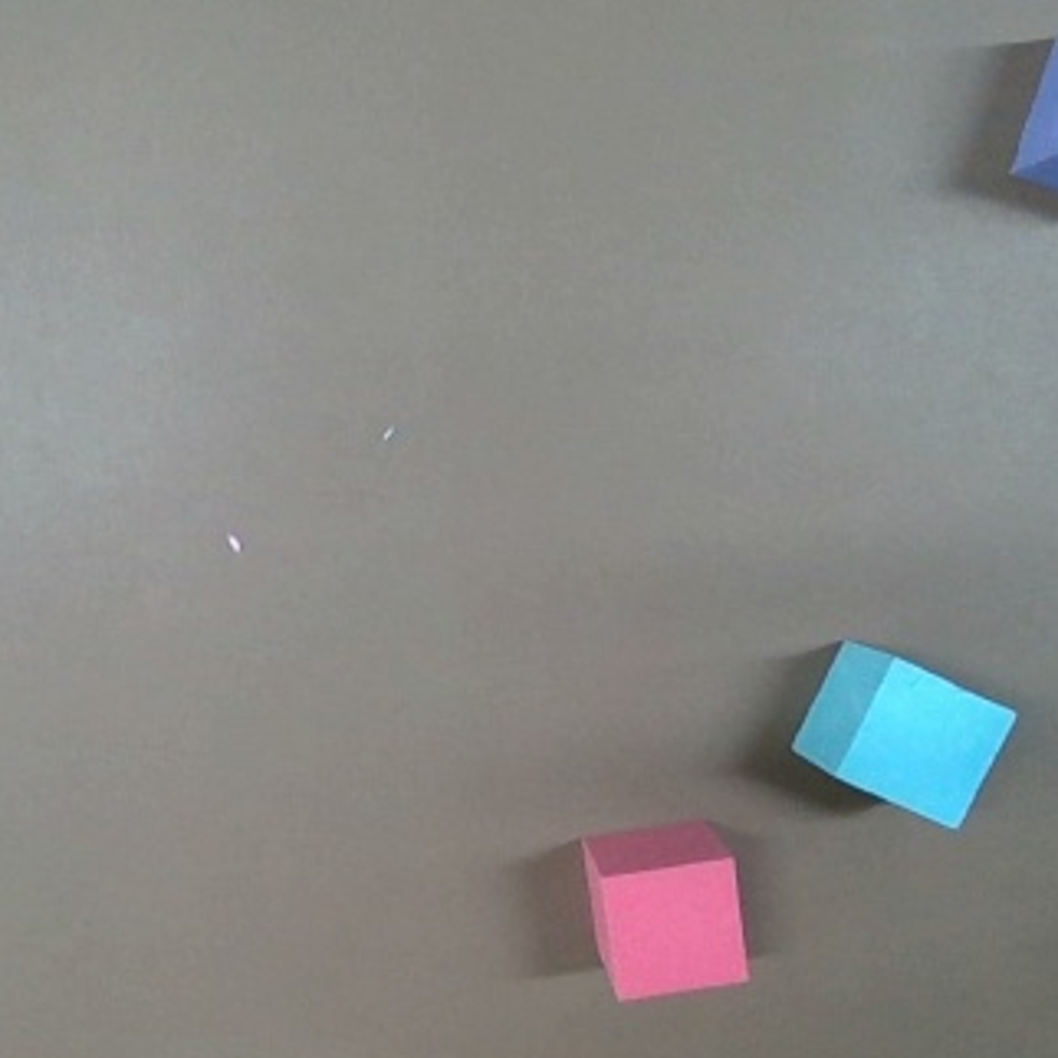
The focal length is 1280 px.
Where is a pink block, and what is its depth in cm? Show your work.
Position in the image: (668, 908)
Opposite edges: (655, 830), (677, 990)
Apparent size = √((677 − 655)² + (990 − 830)²) = 162 px
True size ≈ 7.4 cm
Depth = focal length × true size / apparent size = 1280 × 7.4 / 162 = 58.5 cm
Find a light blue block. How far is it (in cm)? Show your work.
Position in the image: (895, 727)
Opposite edges: (820, 694), (986, 773)
Apparent size = √((986 − 820)² + (773 − 694)²) = 184 px
True size ≈ 7.9 cm
Depth = focal length × true size / apparent size = 1280 × 7.9 / 184 = 55.0 cm
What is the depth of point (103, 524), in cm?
60.9
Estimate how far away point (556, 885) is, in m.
0.63
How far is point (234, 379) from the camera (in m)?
0.60
